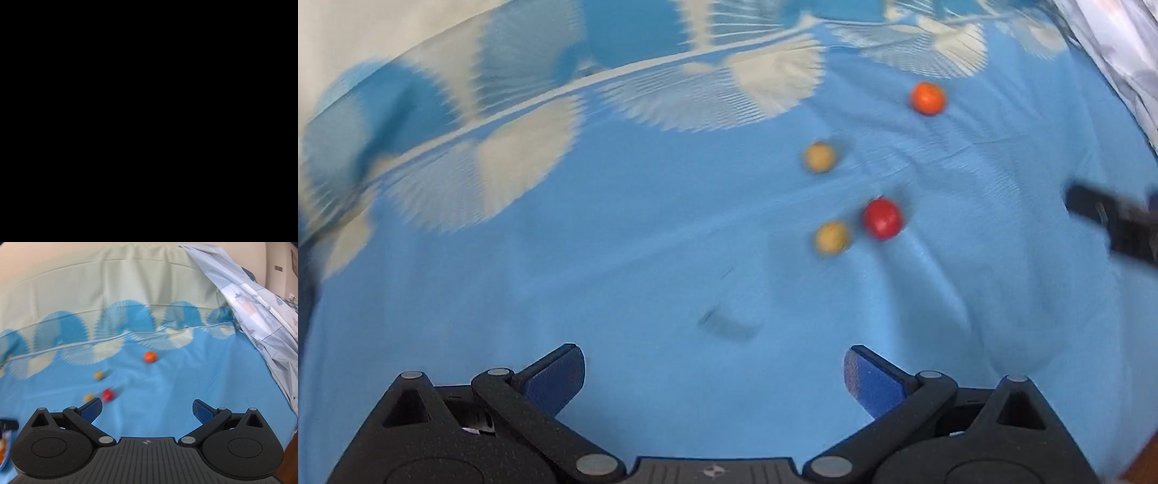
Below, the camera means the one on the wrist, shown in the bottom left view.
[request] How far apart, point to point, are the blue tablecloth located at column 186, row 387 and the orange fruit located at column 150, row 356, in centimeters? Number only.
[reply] 14
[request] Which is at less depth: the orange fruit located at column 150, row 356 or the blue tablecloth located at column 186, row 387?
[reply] blue tablecloth
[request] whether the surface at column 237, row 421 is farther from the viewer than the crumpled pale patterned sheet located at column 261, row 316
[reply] No.
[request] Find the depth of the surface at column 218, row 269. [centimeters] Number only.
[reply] 47
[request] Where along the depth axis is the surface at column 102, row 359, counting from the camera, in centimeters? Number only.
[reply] 44
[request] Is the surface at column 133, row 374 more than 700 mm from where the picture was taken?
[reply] No.
